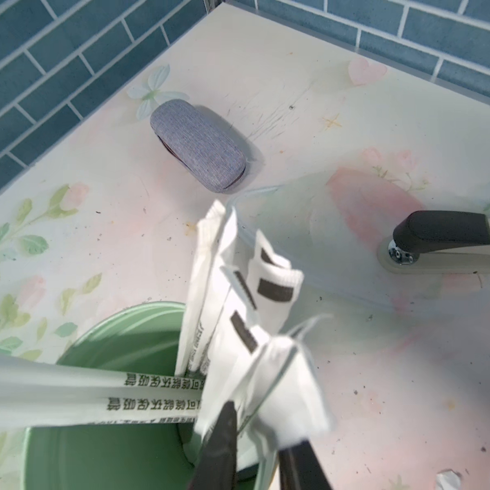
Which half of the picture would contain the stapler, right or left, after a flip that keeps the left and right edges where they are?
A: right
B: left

A

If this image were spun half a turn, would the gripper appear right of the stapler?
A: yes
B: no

A

